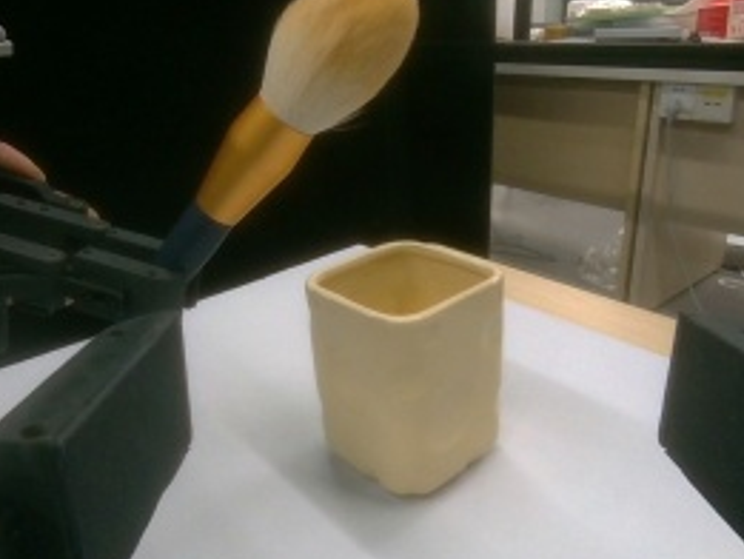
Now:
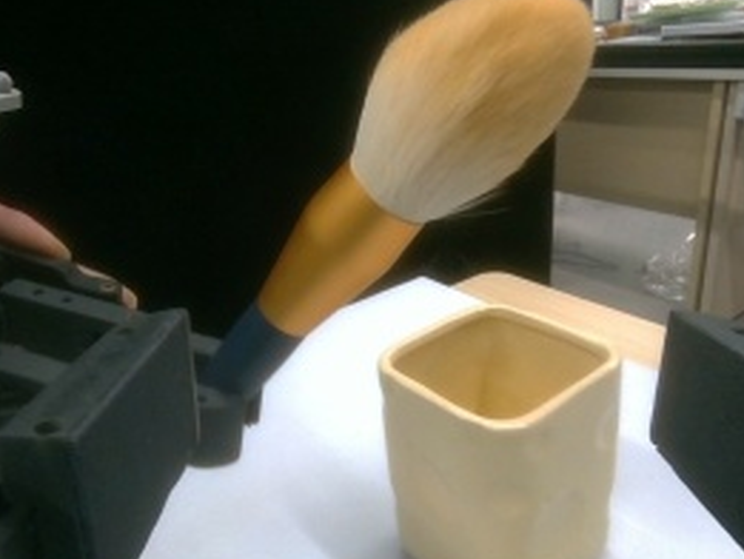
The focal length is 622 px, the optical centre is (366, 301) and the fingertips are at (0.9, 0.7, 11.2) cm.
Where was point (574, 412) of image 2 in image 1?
[459, 313]
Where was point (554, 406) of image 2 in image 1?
[443, 307]
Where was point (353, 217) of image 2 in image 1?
[263, 129]
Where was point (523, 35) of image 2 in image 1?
[365, 2]
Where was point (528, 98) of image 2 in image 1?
[370, 43]
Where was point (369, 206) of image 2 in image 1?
[274, 121]
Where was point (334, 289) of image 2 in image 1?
[252, 185]
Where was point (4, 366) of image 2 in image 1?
[0, 245]
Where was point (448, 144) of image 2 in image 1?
[319, 73]
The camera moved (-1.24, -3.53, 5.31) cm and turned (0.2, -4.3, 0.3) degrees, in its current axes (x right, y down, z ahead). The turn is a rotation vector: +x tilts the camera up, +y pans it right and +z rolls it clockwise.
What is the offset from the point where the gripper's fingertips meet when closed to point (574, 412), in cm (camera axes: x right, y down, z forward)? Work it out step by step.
In image 1: (459, 313)
Lens distortion: small
Without the rotation = (459, 313) rotated by (-0.2, 4.3, -0.3) degrees = (507, 315)
Shift in y = 315 - 412 = -97 px
Pixels from centre = 315 - 301 = 14 px
Depth = (focal length * move down - pixels from centre * move ahead) / shift = (622 * (-3.53) - 14 * 5.31) / (-97) = (-2195.66 - 74.34) / (-97) = -2270 / (-97) = 23.4 cm
Right of the camera = (x - centre x) * depth / focal length = (574 - 366) * 23.4 / 622 = 7.8 cm
Down from the camera = (y - centre y) * depth / focal length = (412 - 301) * 23.4 / 622 = 4.2 cm
From the fingertips = (right, down, depth) - fingertips = (7.8, 4.2, 23.4) - (0.9, 0.7, 11.2) = (6.9, 3.5, 12.2) cm
If I closed now, would that point be between the fingertips? no
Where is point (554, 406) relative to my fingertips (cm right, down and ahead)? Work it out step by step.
In image 1: (443, 307)
Lens distortion: small
Without the rotation = (443, 307) rotated by (-0.2, 4.3, -0.3) degrees = (491, 309)
Shift in y = 309 - 406 = -97 px
Pixels from centre = 309 - 301 = 8 px
Depth = (focal length * move down - pixels from centre * move ahead) / shift = (622 * (-3.53) - 8 * 5.31) / (-97) = (-2195.66 - 42.48) / (-97) = -2238.14 / (-97) = 23.1 cm
Right of the camera = (x - centre x) * depth / focal length = (554 - 366) * 23.1 / 622 = 7.0 cm
Down from the camera = (y - centre y) * depth / focal length = (406 - 301) * 23.1 / 622 = 3.9 cm
From the fingertips = (right, down, depth) - fingertips = (7.0, 3.9, 23.1) - (0.9, 0.7, 11.2) = (6.1, 3.2, 11.9) cm
If I closed now, would that point be between the fingertips? no
